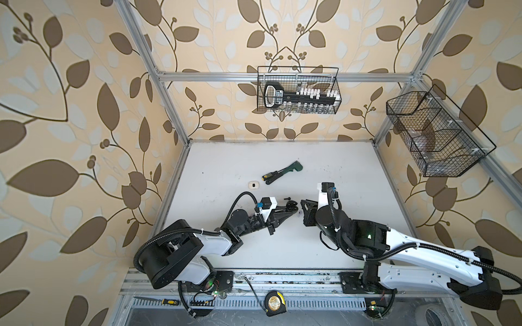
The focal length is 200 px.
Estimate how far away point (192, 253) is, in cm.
45.2
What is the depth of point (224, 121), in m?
1.150
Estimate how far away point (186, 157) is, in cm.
116.8
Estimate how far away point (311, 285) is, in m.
0.758
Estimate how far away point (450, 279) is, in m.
0.482
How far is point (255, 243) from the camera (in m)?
0.850
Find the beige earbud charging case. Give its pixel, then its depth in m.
(252, 185), 1.003 m
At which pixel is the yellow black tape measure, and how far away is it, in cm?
(275, 304), 68.0 cm
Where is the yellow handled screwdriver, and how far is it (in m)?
(164, 301), 0.702 m
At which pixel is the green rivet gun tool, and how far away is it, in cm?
(269, 177), 103.8 cm
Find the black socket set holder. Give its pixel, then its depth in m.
(275, 96), 0.848 m
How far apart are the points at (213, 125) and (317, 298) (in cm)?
97.8
